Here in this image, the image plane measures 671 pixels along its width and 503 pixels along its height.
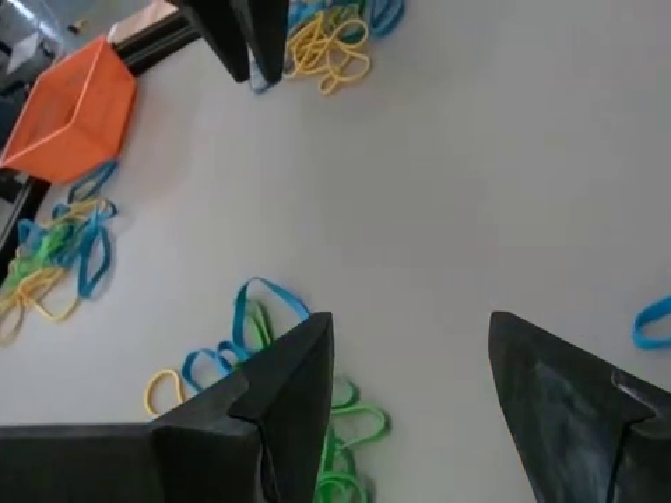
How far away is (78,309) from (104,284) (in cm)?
3.0

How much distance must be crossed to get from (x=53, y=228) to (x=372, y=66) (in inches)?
13.56

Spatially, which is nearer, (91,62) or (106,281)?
(106,281)

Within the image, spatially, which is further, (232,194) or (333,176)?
(232,194)

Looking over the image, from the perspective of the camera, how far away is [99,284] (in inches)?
15.72

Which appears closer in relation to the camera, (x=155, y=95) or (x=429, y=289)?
(x=429, y=289)

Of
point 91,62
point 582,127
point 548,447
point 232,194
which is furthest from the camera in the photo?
point 91,62

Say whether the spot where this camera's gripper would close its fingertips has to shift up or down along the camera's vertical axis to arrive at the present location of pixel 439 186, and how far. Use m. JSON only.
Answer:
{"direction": "up", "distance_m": 0.059}

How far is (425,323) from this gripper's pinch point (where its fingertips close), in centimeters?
12.8

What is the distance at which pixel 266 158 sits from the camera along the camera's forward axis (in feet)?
1.199

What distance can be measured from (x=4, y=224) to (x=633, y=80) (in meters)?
0.589

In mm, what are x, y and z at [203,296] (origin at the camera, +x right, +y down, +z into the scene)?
(-93, 32, 328)

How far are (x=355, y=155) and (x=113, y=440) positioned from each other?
11.56 inches

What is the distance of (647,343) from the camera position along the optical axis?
0.175 metres

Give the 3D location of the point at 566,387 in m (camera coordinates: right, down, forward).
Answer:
(0.036, 0.021, 0.068)

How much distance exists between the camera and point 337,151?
0.328 metres

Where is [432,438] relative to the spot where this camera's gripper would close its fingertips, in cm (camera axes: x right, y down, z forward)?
(2.6, 6.5, 9.5)

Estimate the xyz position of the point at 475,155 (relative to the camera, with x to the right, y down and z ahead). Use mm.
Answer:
(84, -57, 265)

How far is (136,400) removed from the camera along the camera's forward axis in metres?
0.313

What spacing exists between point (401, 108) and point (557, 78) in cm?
10.1

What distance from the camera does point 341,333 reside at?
0.255 m

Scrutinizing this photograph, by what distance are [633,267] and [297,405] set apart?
0.184 meters

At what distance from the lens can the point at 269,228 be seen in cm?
32.6

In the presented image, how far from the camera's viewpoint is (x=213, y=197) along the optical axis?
0.377 m

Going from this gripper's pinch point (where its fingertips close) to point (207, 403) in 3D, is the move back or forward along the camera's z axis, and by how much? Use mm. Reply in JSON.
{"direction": "back", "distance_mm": 43}

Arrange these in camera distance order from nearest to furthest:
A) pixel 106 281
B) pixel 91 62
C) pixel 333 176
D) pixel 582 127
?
pixel 582 127, pixel 333 176, pixel 106 281, pixel 91 62

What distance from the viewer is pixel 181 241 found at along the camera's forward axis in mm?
371
